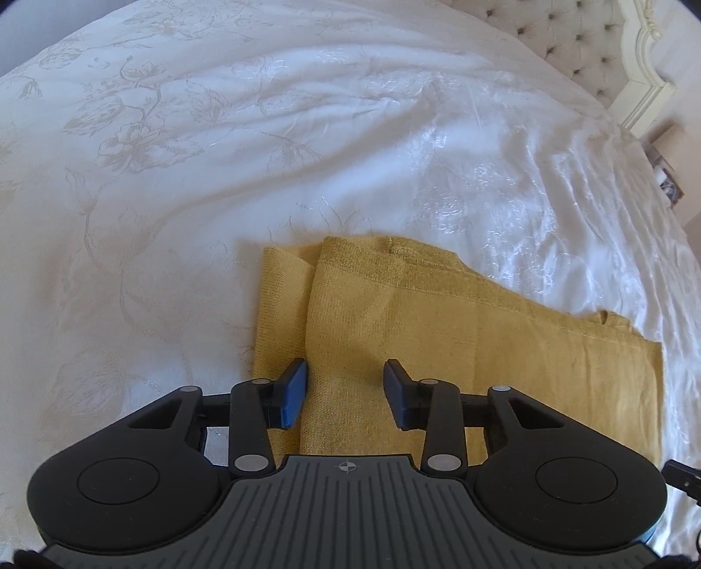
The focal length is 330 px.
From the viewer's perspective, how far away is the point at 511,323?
21.7cm

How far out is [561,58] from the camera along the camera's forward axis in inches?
36.94

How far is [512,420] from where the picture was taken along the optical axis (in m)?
0.074

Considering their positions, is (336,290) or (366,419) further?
(336,290)

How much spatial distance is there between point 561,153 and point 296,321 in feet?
1.947

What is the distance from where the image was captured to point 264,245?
19.0 cm

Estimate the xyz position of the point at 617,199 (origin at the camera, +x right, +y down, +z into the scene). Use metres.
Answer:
(0.583, -0.200, 0.498)

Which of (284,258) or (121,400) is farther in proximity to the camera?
(284,258)

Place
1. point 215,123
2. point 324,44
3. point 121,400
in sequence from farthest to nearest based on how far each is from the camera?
point 324,44
point 215,123
point 121,400

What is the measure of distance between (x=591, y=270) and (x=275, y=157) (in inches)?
13.69

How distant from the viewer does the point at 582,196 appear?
0.403 metres

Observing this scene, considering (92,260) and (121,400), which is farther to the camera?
(92,260)

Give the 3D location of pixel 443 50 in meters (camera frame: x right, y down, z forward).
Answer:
(0.199, -0.496, 0.512)

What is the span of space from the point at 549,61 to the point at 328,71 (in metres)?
1.386

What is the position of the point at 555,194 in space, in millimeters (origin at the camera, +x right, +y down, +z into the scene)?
(280, -131, 358)

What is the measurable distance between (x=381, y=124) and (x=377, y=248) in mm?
160

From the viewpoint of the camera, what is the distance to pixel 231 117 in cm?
23.7

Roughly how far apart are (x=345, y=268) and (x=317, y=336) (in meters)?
0.044

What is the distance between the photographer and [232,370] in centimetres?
15.4

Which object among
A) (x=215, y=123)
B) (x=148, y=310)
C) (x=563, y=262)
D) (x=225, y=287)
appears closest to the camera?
(x=148, y=310)

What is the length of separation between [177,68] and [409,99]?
273 mm

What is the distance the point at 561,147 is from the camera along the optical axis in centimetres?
48.9

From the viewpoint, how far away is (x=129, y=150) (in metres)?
0.194
